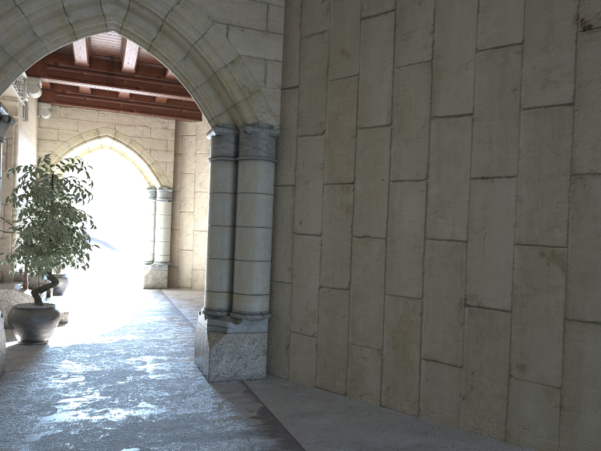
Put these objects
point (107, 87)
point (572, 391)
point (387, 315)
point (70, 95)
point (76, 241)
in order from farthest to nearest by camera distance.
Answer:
point (70, 95) > point (107, 87) > point (76, 241) > point (387, 315) > point (572, 391)

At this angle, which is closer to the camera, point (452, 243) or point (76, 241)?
point (452, 243)

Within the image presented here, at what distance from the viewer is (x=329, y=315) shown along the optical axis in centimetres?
340

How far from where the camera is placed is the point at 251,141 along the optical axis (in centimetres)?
354

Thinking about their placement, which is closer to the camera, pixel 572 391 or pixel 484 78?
pixel 572 391

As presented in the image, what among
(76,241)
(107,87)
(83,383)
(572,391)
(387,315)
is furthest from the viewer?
(107,87)

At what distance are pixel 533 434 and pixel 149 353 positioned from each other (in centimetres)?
290

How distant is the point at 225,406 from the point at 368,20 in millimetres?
2491

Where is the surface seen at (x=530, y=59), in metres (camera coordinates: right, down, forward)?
(1.15, -0.95, 2.60)

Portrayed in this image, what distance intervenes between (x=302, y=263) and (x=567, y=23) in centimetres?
203

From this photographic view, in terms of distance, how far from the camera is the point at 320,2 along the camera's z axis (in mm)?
3474

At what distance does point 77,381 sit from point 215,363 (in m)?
0.89

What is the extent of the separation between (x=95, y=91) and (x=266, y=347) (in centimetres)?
655

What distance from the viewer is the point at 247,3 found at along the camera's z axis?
3505mm

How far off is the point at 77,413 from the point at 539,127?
282 centimetres

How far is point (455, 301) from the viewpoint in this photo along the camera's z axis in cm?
284

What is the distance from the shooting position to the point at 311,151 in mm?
3511

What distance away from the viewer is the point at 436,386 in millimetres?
2909

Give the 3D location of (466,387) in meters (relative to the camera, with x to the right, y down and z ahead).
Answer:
(0.89, 0.74, 2.80)

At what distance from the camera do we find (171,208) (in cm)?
908

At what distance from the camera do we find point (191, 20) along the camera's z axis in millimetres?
3378

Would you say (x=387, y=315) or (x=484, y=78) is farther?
(x=387, y=315)

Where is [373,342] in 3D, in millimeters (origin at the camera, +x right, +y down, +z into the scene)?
(447, 568, 3181)
